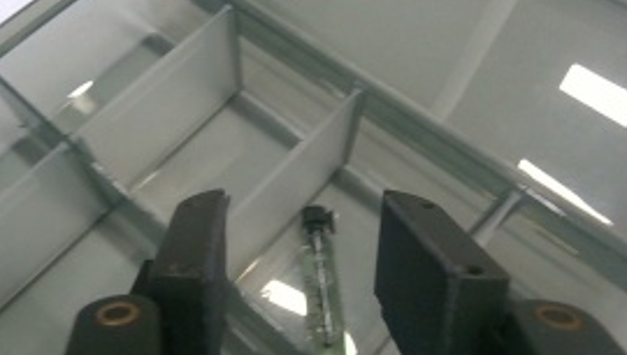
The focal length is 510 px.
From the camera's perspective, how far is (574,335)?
67mm

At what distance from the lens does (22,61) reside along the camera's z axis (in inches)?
6.14

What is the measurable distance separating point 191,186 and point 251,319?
0.168 feet

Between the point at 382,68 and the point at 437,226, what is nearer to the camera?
the point at 437,226

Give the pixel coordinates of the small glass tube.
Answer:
[321,284]

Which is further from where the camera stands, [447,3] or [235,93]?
[447,3]

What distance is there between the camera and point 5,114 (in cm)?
16.4

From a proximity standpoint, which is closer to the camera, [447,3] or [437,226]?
[437,226]

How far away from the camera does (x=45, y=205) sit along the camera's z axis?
5.29 inches

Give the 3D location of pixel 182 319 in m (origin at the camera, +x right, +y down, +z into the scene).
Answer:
(-0.019, 0.020, 0.070)

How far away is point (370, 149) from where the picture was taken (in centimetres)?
17.9

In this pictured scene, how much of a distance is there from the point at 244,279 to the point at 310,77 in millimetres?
82

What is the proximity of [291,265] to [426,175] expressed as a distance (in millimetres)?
56

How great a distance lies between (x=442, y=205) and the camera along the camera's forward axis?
0.171m

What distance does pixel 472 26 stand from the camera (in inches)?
8.29

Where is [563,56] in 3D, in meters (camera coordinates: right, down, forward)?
(0.094, -0.045, 0.206)

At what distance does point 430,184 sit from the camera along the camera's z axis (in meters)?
0.175

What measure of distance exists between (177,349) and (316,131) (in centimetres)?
7.9
